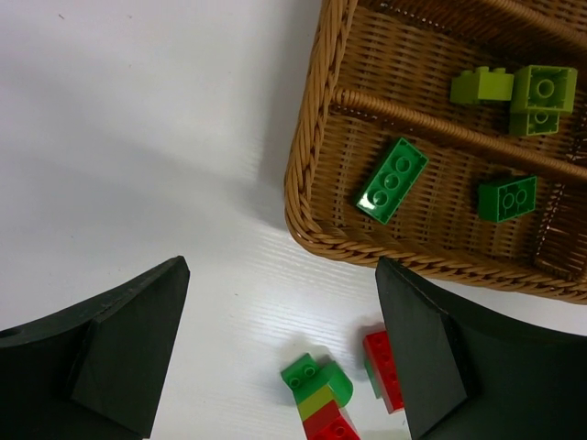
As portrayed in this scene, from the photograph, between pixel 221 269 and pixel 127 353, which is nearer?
pixel 127 353

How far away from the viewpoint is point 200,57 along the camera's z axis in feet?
0.84

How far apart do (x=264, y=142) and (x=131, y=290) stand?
19.1cm

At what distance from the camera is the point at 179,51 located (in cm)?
25.3

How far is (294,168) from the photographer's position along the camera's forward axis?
0.23 meters

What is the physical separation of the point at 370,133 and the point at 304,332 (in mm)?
180

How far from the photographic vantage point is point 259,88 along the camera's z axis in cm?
26.9

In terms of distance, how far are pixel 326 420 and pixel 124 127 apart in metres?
0.26

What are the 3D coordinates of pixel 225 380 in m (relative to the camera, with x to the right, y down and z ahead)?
(-0.063, 0.141, 0.314)

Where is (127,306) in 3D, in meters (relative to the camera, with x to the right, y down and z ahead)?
(-0.046, 0.023, 0.097)

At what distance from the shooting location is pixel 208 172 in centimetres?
27.4

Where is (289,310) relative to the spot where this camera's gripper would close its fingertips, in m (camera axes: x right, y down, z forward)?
(0.000, 0.060, 0.163)

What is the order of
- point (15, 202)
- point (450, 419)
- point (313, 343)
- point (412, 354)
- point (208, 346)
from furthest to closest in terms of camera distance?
point (313, 343), point (208, 346), point (15, 202), point (412, 354), point (450, 419)

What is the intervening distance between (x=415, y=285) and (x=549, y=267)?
0.30 m

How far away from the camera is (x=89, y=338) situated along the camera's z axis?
0.261ft

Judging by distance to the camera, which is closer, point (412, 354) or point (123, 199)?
point (412, 354)

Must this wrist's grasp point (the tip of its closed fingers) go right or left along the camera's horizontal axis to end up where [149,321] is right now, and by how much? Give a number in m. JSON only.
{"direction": "left", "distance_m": 0.039}

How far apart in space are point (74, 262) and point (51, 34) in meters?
0.16

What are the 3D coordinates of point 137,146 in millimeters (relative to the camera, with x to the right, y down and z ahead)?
(-116, -54, 259)

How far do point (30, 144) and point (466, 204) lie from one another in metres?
0.35

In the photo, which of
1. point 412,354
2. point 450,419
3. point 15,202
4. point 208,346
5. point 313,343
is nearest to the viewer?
point 450,419

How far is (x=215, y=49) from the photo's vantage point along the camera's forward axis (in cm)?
25.7

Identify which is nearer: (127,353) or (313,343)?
(127,353)

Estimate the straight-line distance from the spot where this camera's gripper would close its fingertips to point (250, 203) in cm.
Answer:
14.3

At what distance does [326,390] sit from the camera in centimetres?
29.7

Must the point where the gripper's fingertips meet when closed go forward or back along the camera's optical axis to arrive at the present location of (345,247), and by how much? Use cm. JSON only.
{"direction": "forward", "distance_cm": 9.5}

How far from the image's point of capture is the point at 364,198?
28.5 centimetres
